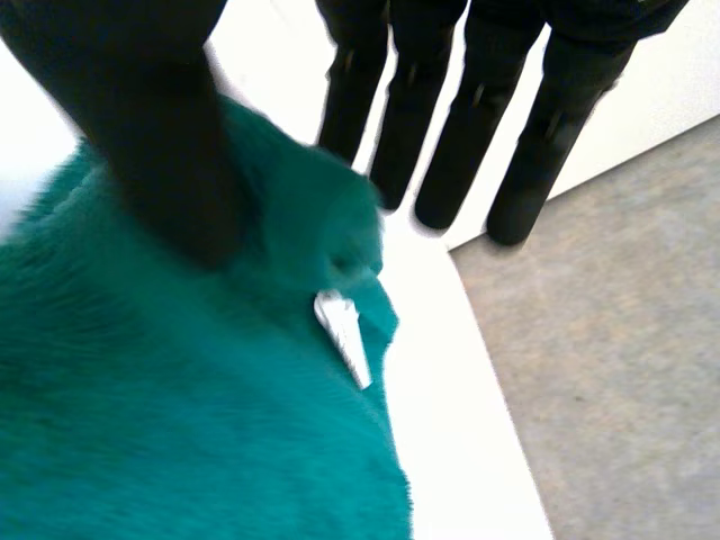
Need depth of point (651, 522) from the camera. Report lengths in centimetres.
Around 51 cm
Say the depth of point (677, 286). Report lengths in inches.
Around 25 in
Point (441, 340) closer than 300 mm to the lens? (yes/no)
No
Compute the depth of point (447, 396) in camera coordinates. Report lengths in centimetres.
Around 44 cm
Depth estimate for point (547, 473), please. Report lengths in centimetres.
Around 60 cm
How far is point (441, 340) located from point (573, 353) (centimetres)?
Around 27 cm
